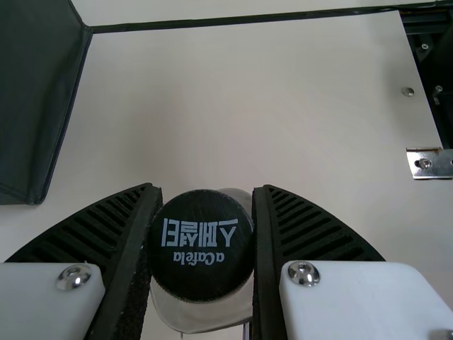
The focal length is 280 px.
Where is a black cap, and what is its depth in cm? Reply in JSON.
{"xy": [200, 236], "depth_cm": 9.4}
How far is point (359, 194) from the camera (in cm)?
29.2
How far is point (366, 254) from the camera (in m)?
0.080
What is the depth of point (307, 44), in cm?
38.0
